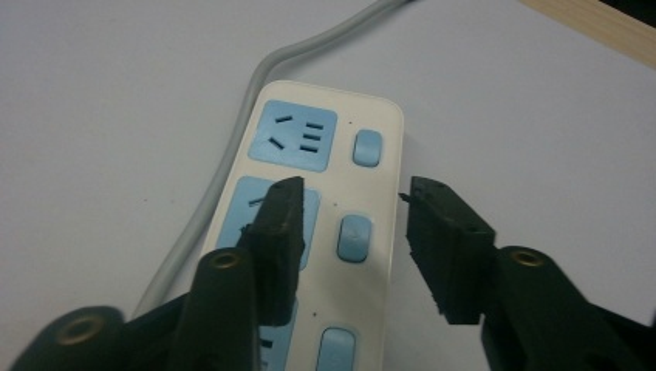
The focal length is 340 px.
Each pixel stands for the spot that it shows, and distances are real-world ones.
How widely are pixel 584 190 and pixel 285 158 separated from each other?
0.159 m

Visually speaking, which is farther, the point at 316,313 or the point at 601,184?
the point at 601,184

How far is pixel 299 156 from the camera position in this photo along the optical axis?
0.143 meters

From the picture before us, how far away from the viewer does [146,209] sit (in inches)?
6.24

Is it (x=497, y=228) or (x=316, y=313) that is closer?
(x=316, y=313)

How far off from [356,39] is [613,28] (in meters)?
0.192

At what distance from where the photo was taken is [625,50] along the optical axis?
23.3 cm

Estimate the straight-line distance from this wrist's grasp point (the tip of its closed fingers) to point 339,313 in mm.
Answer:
38

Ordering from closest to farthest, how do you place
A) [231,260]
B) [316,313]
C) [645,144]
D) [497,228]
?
1. [231,260]
2. [316,313]
3. [497,228]
4. [645,144]

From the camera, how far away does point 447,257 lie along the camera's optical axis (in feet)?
0.250

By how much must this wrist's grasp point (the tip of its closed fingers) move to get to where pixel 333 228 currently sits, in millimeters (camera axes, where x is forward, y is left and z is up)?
(17, 7, -10)

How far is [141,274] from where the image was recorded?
144mm

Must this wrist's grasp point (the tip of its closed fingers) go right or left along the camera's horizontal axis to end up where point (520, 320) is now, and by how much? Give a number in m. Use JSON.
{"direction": "right", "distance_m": 0.023}

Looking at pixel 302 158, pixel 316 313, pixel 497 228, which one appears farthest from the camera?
pixel 497 228

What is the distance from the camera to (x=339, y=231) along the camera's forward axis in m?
0.129

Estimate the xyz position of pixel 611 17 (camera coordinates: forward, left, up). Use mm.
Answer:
(251, -214, 126)

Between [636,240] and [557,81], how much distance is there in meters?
0.107

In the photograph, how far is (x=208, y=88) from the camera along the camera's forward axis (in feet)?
0.639

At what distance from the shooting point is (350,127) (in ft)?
0.498

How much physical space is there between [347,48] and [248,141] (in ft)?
0.361

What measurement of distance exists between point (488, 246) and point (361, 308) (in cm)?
5.8

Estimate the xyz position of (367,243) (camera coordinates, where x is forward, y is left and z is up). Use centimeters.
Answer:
(12.7, -1.5, -2.2)

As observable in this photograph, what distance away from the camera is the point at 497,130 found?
193mm

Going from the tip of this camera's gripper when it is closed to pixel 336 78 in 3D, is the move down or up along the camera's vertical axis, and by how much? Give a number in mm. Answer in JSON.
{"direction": "up", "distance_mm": 72}

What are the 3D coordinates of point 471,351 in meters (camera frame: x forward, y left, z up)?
(0.138, -0.059, -0.069)

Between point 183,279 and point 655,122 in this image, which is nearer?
point 183,279

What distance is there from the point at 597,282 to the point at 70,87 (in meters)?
0.291
